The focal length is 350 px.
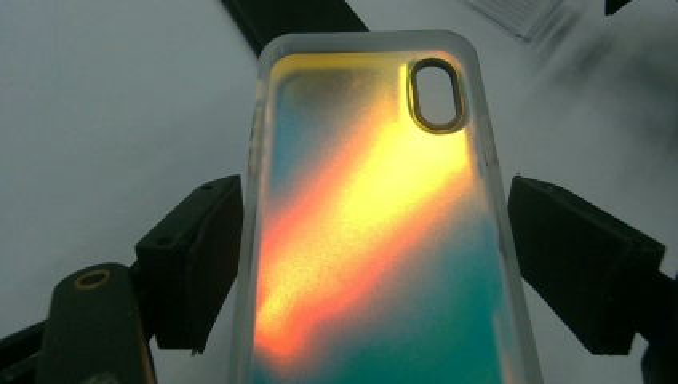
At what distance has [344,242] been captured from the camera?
0.275 ft

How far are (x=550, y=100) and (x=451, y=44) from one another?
190 millimetres

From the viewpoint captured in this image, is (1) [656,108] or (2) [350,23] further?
(1) [656,108]

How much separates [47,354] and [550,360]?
19.2 centimetres

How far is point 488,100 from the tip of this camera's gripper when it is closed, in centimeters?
16.9

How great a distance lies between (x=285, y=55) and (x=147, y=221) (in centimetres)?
10.2

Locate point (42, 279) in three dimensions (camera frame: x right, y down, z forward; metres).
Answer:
(-0.118, 0.035, 0.137)

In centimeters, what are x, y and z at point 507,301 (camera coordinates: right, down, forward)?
(3.8, 2.5, 7.9)

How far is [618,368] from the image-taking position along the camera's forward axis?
16.9 cm

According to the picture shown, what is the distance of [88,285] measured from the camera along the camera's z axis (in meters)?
0.063

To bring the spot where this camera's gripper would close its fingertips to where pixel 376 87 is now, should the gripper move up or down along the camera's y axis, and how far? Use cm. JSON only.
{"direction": "up", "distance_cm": 3.2}

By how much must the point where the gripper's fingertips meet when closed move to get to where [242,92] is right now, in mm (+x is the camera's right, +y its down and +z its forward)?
(-65, -59, 86)

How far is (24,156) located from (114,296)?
0.482 ft

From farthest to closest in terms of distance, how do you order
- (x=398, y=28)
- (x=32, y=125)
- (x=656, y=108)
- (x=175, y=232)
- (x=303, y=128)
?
(x=656, y=108) > (x=398, y=28) > (x=32, y=125) > (x=303, y=128) > (x=175, y=232)

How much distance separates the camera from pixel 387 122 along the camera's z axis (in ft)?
0.317

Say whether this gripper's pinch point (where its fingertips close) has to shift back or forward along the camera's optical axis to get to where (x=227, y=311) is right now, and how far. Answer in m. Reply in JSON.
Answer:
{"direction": "forward", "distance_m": 0.027}

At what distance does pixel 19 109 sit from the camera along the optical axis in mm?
167

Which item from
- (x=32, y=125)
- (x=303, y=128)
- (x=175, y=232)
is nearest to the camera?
(x=175, y=232)

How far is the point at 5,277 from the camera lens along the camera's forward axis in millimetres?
135

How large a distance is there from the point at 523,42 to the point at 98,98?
0.979ft

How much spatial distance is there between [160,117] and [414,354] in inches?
6.65

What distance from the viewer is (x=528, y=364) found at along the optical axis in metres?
0.075

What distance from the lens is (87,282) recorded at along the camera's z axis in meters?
0.066

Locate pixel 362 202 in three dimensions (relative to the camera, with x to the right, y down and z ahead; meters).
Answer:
(0.006, 0.003, 0.088)

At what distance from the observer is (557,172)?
220mm

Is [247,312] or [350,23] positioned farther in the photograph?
[350,23]
